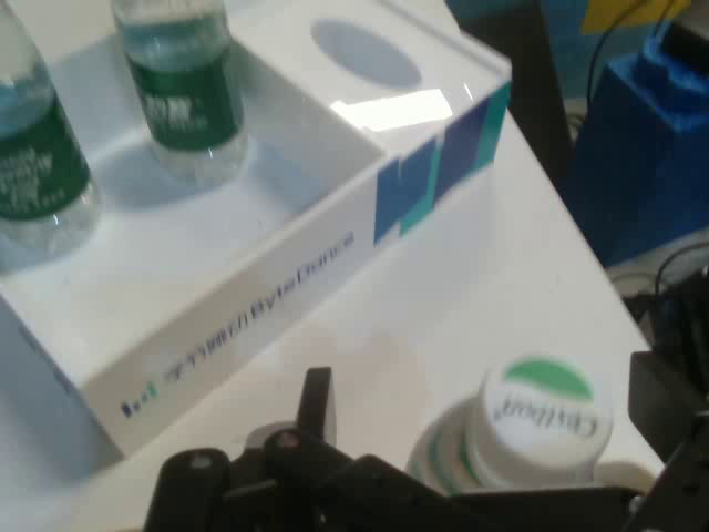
What is the true 3D distance from the cap seen at (538, 417) to pixel (85, 480), in millimetres? No need to be exact. Just the number.
256
Could you estimate how far pixel (599, 477) is from the camera, in millimetres? No need to be exact. Just the number.
339
Looking at this photo, would you say the cap seen at (538, 417) is nearer to the camera than pixel (257, 425)?
Yes
Is pixel (527, 39) farther from the camera than pixel (541, 407), or is it the other way around?
pixel (527, 39)
Give the depth of pixel (387, 151) relative to the camera. (Unit: millimetres) No need to be exact. Just the number.
368
what depth is pixel (43, 419) at
(Unit: millimetres) No need to be exact. Just the number.
352
